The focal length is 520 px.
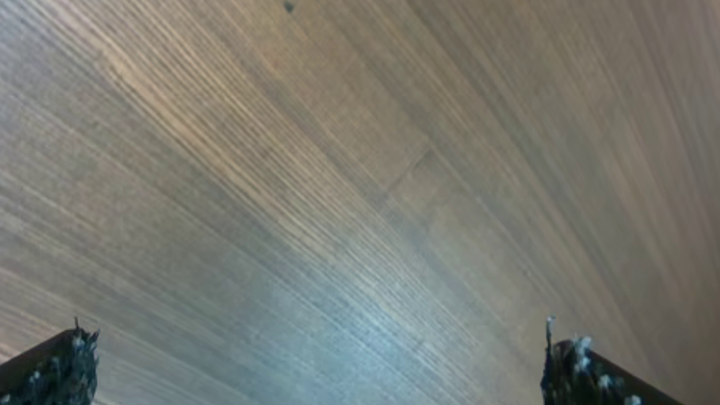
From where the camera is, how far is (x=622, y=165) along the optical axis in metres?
0.422

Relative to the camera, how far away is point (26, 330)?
0.229 meters

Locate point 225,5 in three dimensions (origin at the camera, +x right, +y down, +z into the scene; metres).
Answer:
(-0.063, -0.092, 0.235)

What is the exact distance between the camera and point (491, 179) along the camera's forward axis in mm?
353

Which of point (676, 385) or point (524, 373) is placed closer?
point (524, 373)

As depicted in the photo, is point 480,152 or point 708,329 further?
point 708,329

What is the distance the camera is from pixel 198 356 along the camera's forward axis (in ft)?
0.911

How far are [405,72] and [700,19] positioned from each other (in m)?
0.287

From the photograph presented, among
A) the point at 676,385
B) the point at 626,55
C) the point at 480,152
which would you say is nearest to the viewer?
the point at 480,152

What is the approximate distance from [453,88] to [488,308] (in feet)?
0.548

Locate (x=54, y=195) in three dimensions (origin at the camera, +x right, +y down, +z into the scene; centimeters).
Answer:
(-13.5, -0.3, 22.0)

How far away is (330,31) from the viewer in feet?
0.869

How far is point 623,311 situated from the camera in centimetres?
48.2

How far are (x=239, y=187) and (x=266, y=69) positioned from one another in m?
0.061

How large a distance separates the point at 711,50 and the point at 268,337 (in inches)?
16.80

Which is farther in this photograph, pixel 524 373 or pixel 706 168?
pixel 706 168

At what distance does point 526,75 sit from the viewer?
34.4 centimetres

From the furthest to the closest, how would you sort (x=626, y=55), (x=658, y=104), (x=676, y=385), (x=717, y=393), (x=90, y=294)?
(x=717, y=393) > (x=676, y=385) > (x=658, y=104) > (x=626, y=55) > (x=90, y=294)

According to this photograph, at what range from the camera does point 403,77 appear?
296mm

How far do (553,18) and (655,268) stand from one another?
0.274 meters

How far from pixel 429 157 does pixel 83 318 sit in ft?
0.687

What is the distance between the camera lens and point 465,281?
36.7cm

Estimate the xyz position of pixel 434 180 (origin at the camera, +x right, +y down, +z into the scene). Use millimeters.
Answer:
(46, -14, 328)
